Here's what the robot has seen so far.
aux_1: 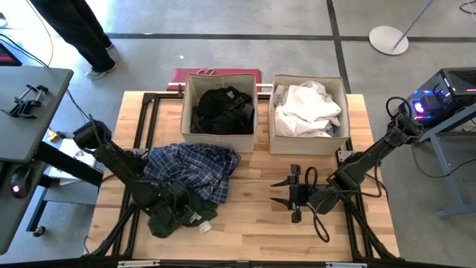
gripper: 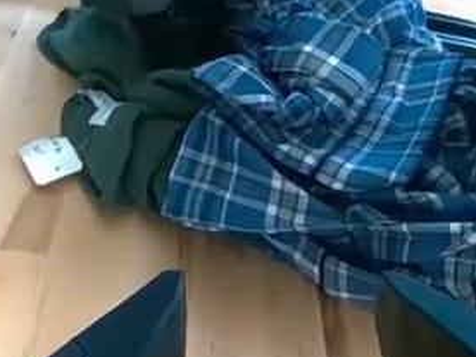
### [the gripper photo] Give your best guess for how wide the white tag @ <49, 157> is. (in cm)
Best guess: 3.8 cm.

